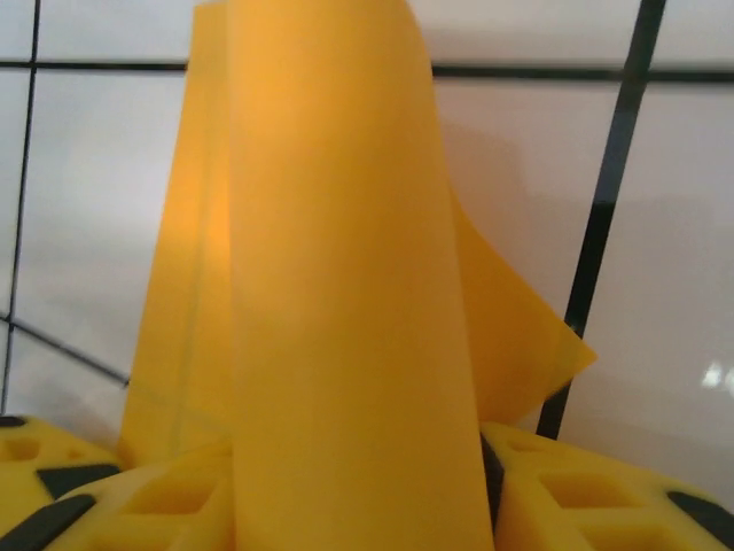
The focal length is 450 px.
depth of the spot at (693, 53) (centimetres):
7.6
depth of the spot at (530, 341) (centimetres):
9.0
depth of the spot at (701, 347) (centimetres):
7.7
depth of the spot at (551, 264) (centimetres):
8.7
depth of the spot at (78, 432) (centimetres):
16.1
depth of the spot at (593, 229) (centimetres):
8.4
